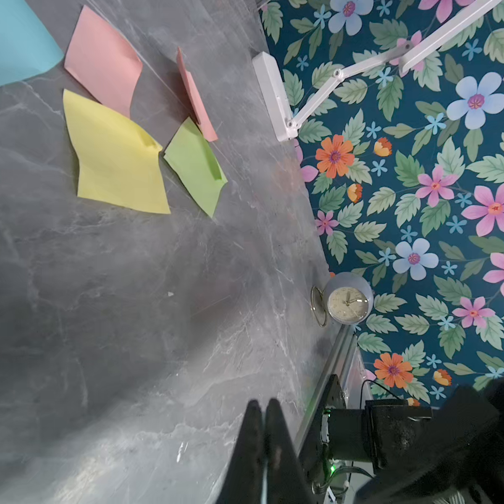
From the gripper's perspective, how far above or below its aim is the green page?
Up by 0.037 m.
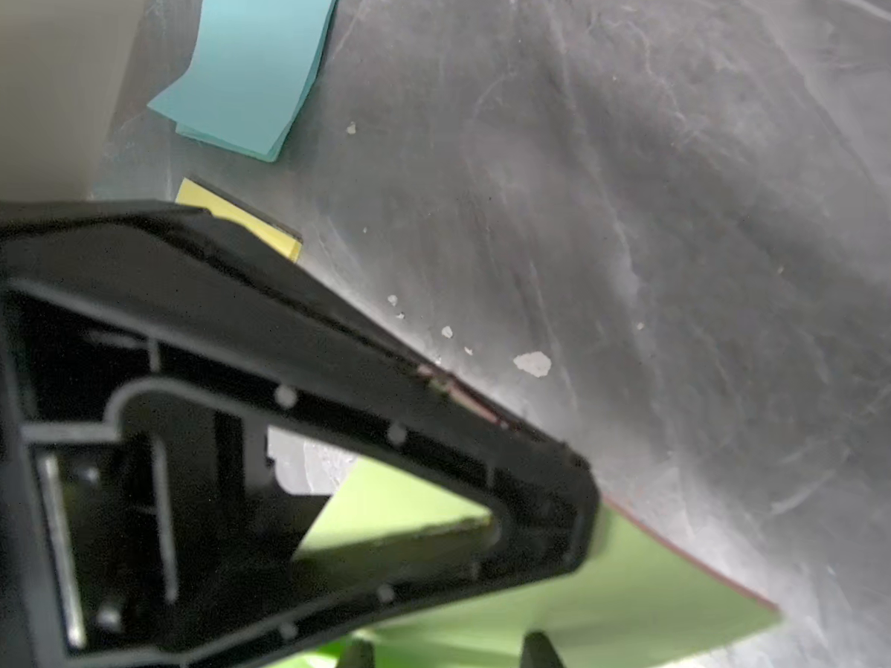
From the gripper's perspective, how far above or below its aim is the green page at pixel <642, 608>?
Up by 0.018 m.
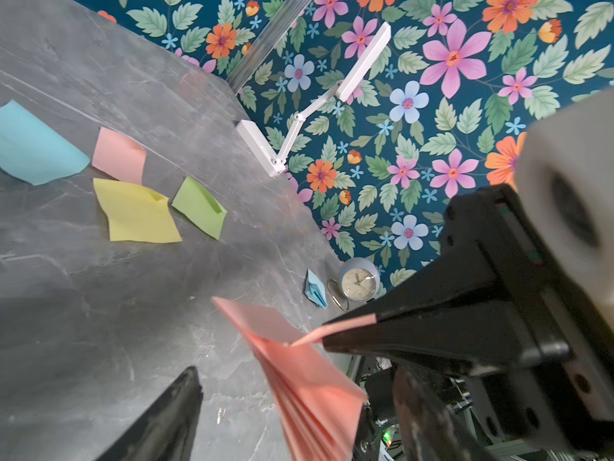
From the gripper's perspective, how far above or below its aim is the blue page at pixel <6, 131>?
Up by 0.060 m.
